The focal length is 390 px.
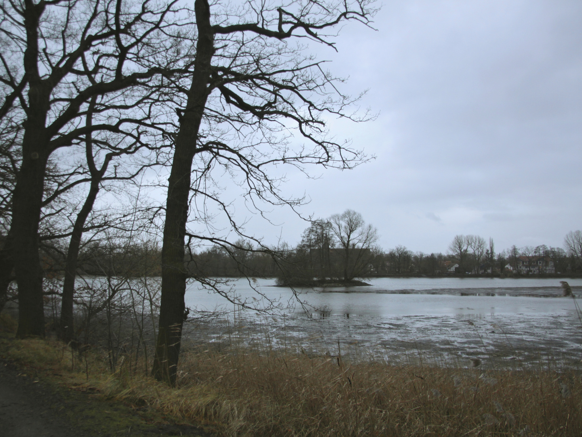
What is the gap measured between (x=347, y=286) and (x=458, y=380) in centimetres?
5030

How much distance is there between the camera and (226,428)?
384 centimetres

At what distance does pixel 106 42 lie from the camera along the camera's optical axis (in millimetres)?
8042

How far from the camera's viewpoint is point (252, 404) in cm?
443

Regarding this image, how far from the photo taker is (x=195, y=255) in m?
6.14

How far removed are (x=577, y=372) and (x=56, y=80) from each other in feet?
40.7

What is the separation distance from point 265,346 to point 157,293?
2.59 metres

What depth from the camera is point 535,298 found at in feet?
111

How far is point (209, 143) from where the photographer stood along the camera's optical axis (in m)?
5.85

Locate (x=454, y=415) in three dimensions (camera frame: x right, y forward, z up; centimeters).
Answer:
(186, 449, -224)

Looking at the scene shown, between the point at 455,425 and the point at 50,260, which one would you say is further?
the point at 50,260

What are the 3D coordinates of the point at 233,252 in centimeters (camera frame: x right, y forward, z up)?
(-91, 609, -53)

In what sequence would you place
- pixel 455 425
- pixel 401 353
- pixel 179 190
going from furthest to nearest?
pixel 401 353 > pixel 179 190 > pixel 455 425

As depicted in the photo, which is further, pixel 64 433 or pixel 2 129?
pixel 2 129

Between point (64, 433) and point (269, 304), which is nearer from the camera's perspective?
point (64, 433)

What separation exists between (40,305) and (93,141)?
11.4ft

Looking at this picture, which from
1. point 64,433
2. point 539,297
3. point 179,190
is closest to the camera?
point 64,433

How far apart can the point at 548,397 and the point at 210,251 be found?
5.00m

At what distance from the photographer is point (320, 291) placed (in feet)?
22.3

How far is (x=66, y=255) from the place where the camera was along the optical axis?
1187 centimetres

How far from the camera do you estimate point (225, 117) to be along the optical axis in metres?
5.93

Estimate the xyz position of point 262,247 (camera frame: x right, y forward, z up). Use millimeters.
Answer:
(-427, 5927, -437)

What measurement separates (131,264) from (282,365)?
2739mm
